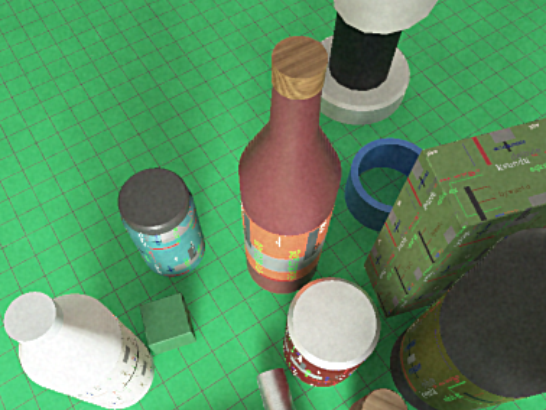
Q1. How much farther away does the can at x=330, y=331 sit than the bottle at x=540, y=315?
1: 32.3 centimetres
2: 21.3 centimetres
3: 14.1 centimetres
A1. 3

Q2. The spot at pixel x=538, y=350 or the spot at pixel x=282, y=371: which one is farther away from the camera?
1: the spot at pixel x=538, y=350
2: the spot at pixel x=282, y=371
A2. 2

Q3. Depth estimate for the spot at pixel x=113, y=254, please.
1: 77.7 centimetres
2: 162.1 centimetres
3: 53.8 centimetres
4: 112.2 centimetres
A3. 3

